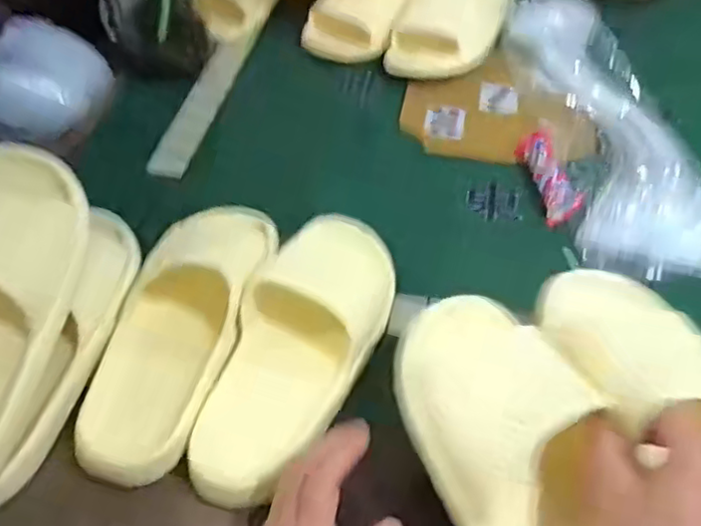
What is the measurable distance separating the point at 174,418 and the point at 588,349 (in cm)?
28.8

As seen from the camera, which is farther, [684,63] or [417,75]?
[684,63]

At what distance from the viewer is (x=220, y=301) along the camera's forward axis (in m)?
0.503

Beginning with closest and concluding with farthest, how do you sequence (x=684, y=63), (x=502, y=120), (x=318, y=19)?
(x=502, y=120)
(x=318, y=19)
(x=684, y=63)

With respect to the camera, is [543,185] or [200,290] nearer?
[200,290]

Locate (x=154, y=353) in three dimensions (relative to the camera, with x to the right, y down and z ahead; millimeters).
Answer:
(-146, 67, 493)

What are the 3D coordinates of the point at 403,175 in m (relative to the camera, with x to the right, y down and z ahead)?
(0.065, -0.105, 0.787)

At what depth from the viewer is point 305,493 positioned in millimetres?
380

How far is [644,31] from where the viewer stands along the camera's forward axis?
102.2 cm

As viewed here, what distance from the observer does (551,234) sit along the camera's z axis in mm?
619

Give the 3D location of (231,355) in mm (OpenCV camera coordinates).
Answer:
(-90, 70, 497)

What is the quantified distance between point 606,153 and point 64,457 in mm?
577

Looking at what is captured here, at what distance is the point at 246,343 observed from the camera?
50.0 centimetres

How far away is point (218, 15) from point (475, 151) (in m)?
0.367

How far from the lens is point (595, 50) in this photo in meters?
0.791

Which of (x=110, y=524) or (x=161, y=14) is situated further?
(x=161, y=14)

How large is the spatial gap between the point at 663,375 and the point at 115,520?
1.192 ft

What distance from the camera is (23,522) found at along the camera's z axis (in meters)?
0.428

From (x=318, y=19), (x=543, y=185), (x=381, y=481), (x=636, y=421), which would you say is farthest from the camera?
(x=318, y=19)

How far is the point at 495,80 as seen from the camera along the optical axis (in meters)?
0.786

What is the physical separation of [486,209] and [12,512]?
463 mm

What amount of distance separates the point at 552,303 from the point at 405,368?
11.5 centimetres

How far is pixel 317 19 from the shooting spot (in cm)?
82.9
